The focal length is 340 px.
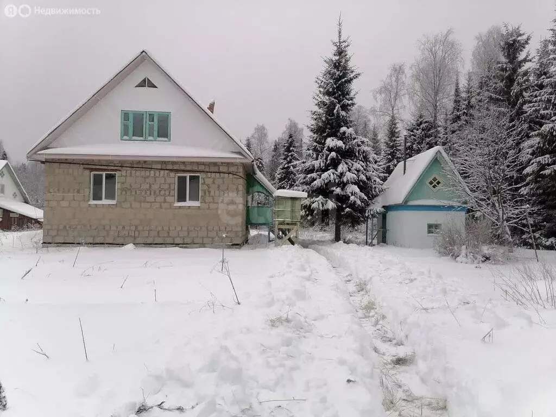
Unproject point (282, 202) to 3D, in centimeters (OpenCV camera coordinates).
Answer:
(18, -26, 1509)

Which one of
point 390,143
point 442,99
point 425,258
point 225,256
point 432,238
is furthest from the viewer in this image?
point 390,143

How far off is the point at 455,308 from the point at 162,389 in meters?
4.54

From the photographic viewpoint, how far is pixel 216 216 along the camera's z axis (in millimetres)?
13797

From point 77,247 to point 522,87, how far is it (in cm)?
2537

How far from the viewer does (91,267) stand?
27.5 feet

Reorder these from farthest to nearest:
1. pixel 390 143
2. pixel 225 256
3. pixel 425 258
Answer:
1. pixel 390 143
2. pixel 425 258
3. pixel 225 256

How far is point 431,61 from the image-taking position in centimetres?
2089

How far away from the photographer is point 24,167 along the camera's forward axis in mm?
44781

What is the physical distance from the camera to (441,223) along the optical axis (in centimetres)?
1841

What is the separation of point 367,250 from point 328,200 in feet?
17.4

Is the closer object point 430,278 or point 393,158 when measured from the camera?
point 430,278

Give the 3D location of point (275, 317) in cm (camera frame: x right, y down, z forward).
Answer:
(-4, 151, 464)

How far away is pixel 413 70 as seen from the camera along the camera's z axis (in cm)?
2252

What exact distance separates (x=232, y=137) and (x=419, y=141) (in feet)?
68.9

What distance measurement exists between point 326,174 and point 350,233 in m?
9.14

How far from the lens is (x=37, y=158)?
44.1ft

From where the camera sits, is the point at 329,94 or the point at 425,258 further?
the point at 329,94

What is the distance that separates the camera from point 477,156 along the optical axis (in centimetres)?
1606

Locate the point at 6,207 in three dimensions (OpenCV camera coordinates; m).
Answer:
(-24.52, -0.12, 30.23)

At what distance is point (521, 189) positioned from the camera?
17750 millimetres

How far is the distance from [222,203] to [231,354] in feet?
35.4

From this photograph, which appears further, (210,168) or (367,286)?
(210,168)
